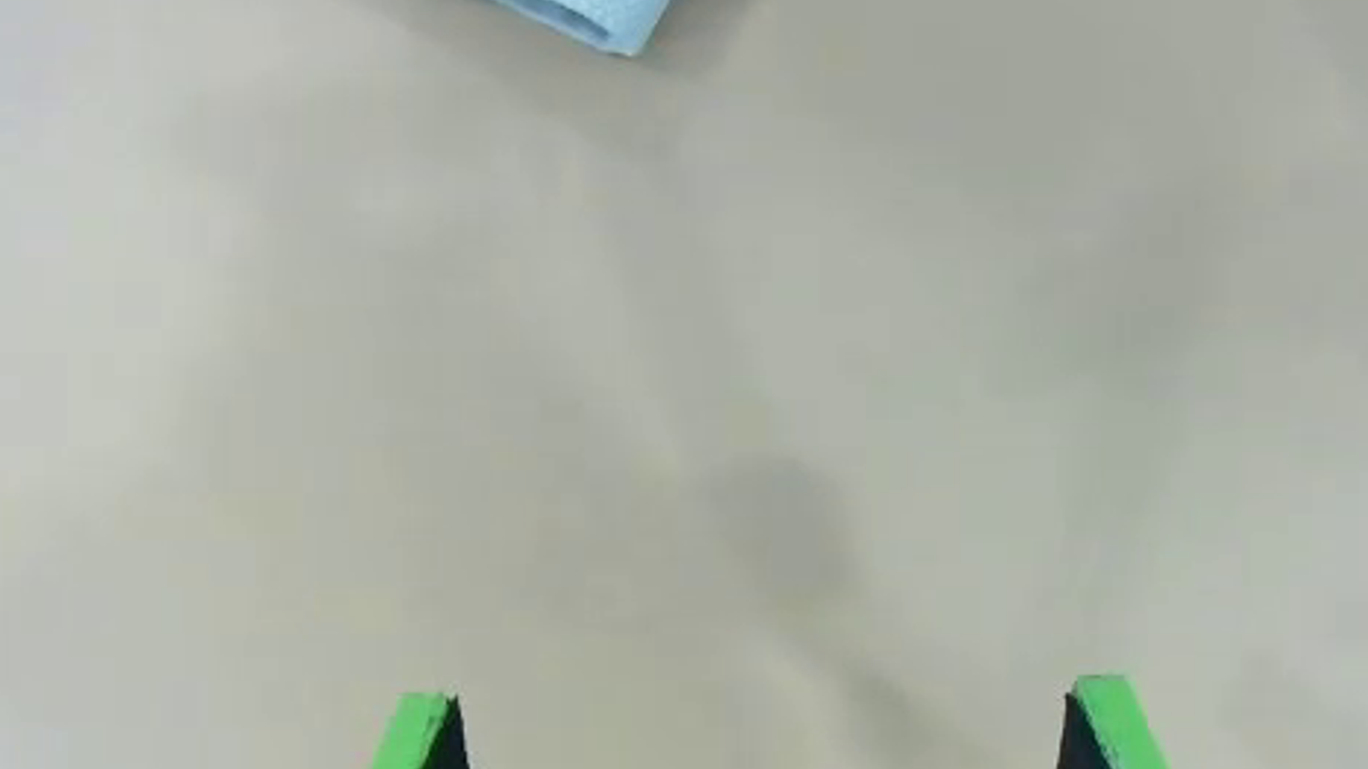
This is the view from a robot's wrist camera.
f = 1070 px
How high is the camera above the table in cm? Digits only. 23.8
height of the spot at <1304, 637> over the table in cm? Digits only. 0.0
